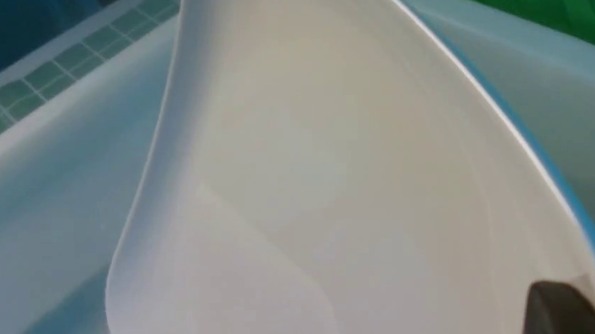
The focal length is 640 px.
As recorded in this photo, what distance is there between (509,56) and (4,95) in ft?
1.843

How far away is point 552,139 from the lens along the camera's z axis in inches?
17.15

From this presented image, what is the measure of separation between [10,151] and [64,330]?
0.154m

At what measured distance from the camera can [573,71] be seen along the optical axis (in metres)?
0.388

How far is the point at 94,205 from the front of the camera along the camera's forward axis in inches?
20.35

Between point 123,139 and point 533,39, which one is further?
point 123,139

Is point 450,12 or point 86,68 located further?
point 86,68

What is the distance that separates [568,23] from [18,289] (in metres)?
0.441

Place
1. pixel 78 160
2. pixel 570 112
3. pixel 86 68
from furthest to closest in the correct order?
pixel 86 68 → pixel 78 160 → pixel 570 112

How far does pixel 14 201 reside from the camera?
0.474 meters

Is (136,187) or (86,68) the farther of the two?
(86,68)

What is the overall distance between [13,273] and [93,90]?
15.1 centimetres

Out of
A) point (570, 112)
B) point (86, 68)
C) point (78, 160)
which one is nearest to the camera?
point (570, 112)

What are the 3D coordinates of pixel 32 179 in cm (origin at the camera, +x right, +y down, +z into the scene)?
(-18.7, 0.9, 47.5)

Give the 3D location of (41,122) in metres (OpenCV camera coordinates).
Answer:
(-0.177, -0.031, 0.464)

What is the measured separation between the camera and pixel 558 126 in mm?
423

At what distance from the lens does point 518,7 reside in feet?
1.414

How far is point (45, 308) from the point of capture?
1.744 feet

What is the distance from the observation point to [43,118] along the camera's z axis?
46.5 centimetres

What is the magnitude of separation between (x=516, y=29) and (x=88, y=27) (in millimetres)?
536

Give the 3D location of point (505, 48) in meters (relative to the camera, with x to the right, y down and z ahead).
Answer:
(0.139, -0.079, 0.419)

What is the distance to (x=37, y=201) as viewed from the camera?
1.593ft

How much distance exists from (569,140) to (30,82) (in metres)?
0.582
